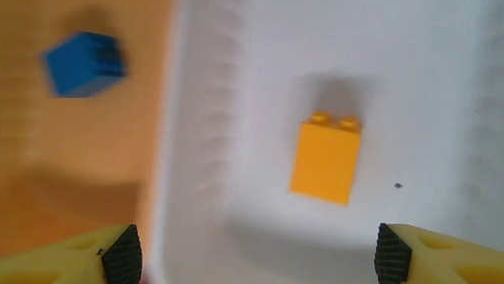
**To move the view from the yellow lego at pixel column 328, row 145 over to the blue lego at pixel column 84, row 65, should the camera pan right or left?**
left

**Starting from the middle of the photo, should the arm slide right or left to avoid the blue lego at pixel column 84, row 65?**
right

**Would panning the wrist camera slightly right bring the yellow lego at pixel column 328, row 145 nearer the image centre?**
yes

